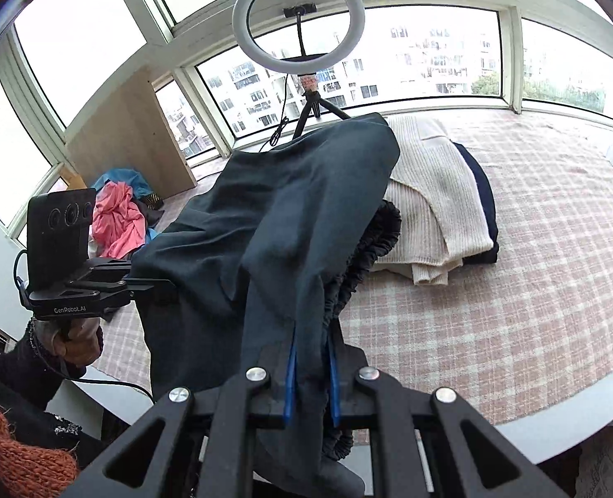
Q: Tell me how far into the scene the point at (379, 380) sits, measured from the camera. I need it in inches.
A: I'd estimate 3 inches.
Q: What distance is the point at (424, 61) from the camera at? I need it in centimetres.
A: It's roughly 50 centimetres from the lens.
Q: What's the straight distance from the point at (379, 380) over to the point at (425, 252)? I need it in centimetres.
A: Looks like 23 centimetres.
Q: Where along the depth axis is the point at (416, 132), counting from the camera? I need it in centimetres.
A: I'd say 32 centimetres.
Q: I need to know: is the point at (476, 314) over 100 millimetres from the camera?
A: Yes
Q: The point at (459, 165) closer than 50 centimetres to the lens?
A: Yes
